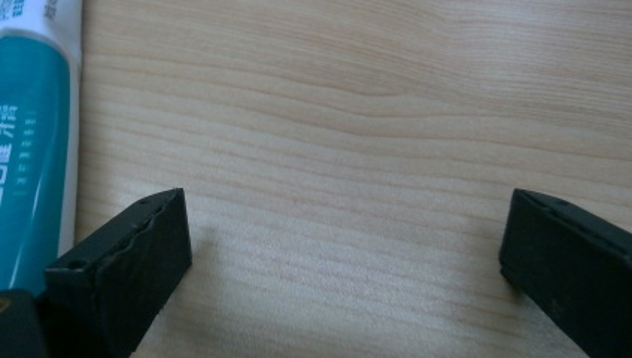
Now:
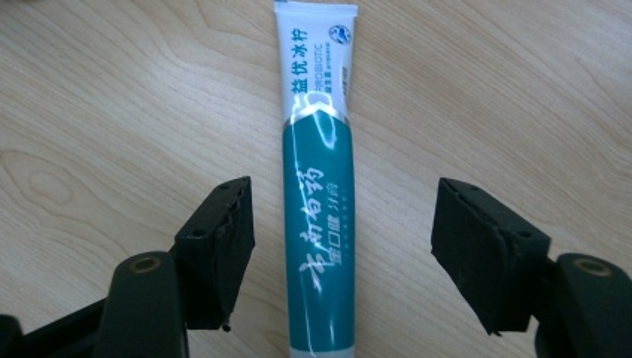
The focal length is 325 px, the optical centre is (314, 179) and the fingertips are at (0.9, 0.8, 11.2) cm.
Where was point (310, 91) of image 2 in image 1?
out of view
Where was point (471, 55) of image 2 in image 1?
out of view
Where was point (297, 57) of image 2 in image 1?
out of view
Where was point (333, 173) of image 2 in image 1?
[13, 95]
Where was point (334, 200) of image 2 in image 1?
[7, 125]
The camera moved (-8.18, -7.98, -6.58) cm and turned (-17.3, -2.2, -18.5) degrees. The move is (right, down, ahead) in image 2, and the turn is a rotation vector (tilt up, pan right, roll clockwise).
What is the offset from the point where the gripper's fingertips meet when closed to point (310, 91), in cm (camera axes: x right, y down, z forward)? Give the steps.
Match in image 1: out of view, so can't triangulate
Depth by eye ~ 15.9 cm
Right of the camera = (x - centre x) * depth / focal length = (310 - 314) * 15.9 / 325 = -0.2 cm
Down from the camera = (y - centre y) * depth / focal length = (91 - 179) * 15.9 / 325 = -4.3 cm
From the fingertips = (right, down, depth) - fingertips = (-0.2, -4.3, 15.9) - (0.9, 0.8, 11.2) = (-1.1, -5.1, 4.7) cm
Between the fingers? no
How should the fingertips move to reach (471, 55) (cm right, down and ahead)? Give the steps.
Match in image 1: out of view, so can't triangulate
Depth by eye ~ 18.8 cm
Right of the camera = (x - centre x) * depth / focal length = (471 - 314) * 18.8 / 325 = 9.1 cm
Down from the camera = (y - centre y) * depth / focal length = (55 - 179) * 18.8 / 325 = -7.2 cm
From the fingertips = (right, down, depth) - fingertips = (9.1, -7.2, 18.8) - (0.9, 0.8, 11.2) = (8.2, -8.0, 7.6) cm
Between the fingers? no
